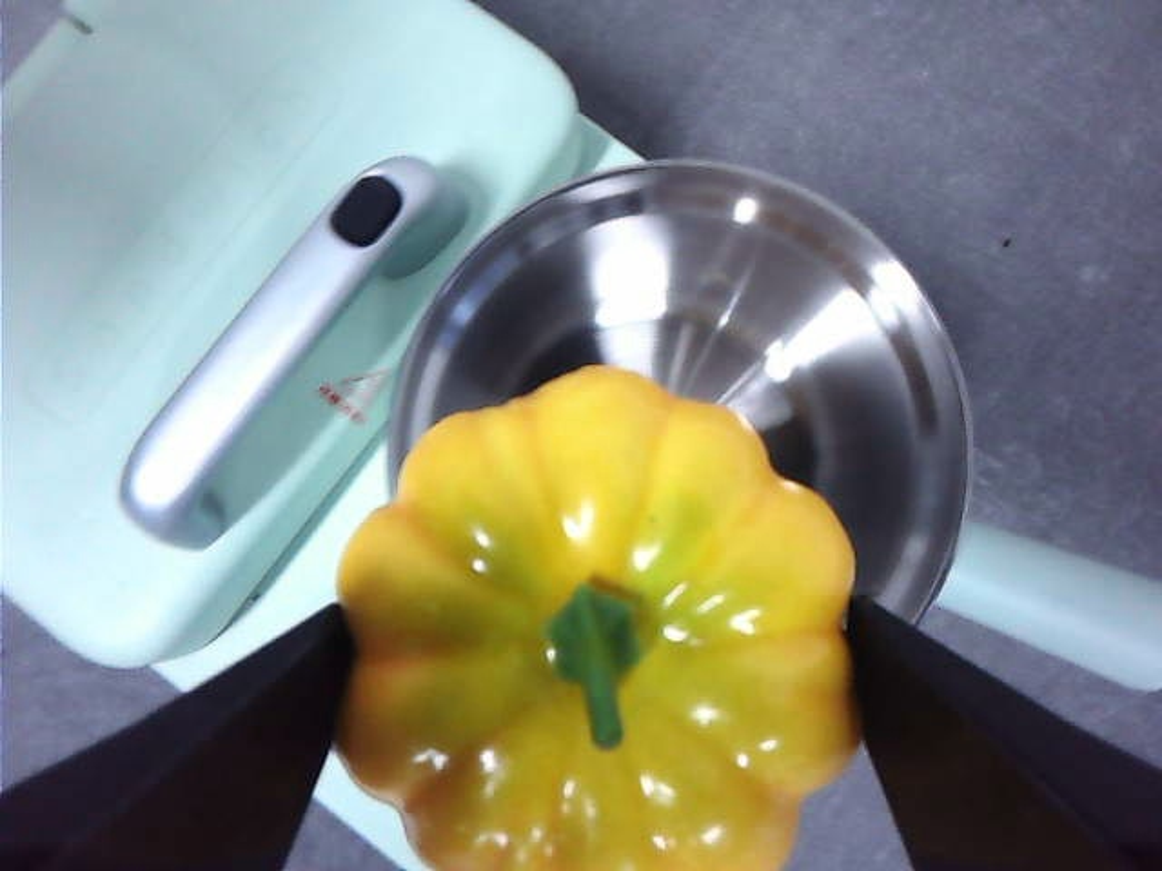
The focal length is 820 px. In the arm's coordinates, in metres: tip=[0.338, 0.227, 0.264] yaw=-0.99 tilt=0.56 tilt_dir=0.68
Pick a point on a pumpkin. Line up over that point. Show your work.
Pumpkin: at (600, 626)
Going straight down, the gripper lands at: (602, 629)
Error right in the picture ~ 0.001 m
Error up in the picture ~ 0.001 m
Picture right, in the arm's axes = (cos(yaw), sin(yaw)) = (cos(-0.99), sin(-0.99)) = (0.549, -0.836)
Picture up, in the arm's axes = (-sin(yaw), cos(yaw)) = (0.836, 0.549)
Move = error right * picture right + error up * picture up = 0.001 * (0.549, -0.836) + 0.001 * (0.836, 0.549) = (0.001, 0.000) m
Goal = tip + move = (0.338, 0.227) + (0.001, 0.000) = (0.339, 0.227) m
Length of the move = sqrt(0.001**2 + 0.000**2) = 0.001 m
Lined up before the move (within 0.02 m)? 0.001 < 0.02, so yes
